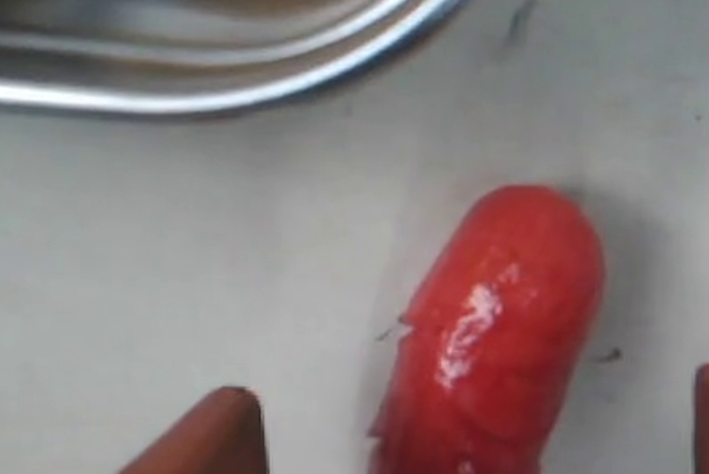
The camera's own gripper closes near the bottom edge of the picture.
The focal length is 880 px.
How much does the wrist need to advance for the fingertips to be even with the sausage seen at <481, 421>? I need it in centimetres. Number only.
0.7
